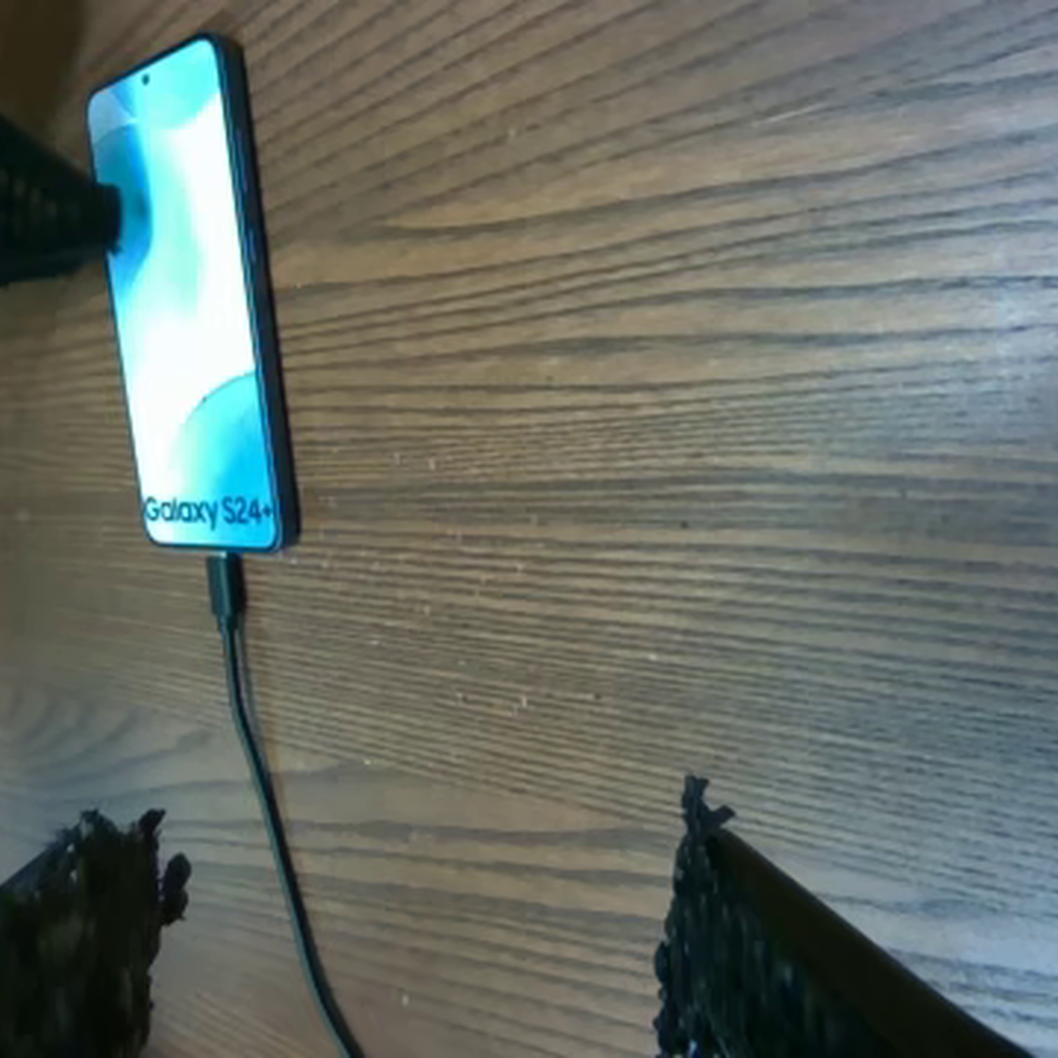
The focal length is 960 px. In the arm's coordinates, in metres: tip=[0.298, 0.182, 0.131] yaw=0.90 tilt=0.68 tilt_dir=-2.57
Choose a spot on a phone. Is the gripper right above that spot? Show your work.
Phone: at (168, 119)
Going straight down, the gripper lands at: (831, 573)
Gap right in the picture ≈ -0.208 m
Gap up in the picture ≈ 0.113 m
Picture right, in the arm's axes = (cos(yaw), sin(yaw)) = (cos(0.90), sin(0.90)) = (0.622, 0.783)
Picture up, in the arm's axes = (-sin(yaw), cos(yaw)) = (-0.783, 0.622)
Move = gap right × picture right + gap up × picture up = -0.208 × (0.622, 0.783) + 0.113 × (-0.783, 0.622) = (-0.218, -0.093) m
New position = tip + move = (0.298, 0.182) + (-0.218, -0.093) = (0.080, 0.089) m
Length of the move = √((-0.218)² + (-0.093)²) = 0.237 m
Lined up (within 0.02 m)? 0.237 ≥ 0.02, so no
